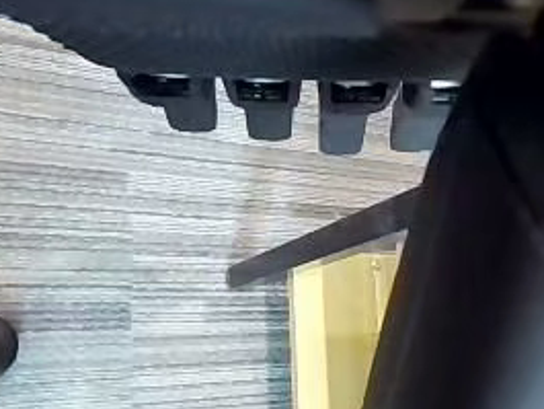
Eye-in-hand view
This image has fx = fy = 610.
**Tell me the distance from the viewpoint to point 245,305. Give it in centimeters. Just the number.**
62.5

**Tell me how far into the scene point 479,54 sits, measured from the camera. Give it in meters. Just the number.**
0.054

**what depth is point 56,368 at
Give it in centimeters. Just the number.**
55.2

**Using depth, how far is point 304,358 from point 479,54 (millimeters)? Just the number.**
505

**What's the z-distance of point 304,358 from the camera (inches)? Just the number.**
21.1

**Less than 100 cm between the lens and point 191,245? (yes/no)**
yes

